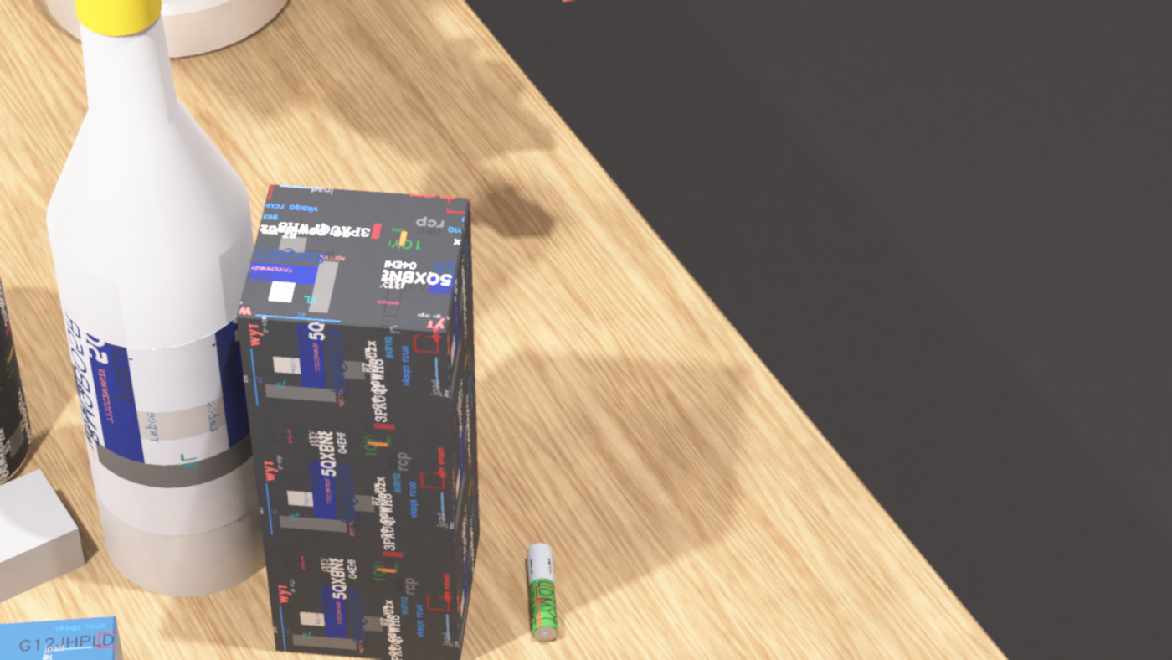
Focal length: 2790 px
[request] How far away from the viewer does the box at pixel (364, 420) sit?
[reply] Looks like 40.6 in.
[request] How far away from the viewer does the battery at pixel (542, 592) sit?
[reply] Looks like 45.3 in.
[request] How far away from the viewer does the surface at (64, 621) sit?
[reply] Looks like 41.7 in.
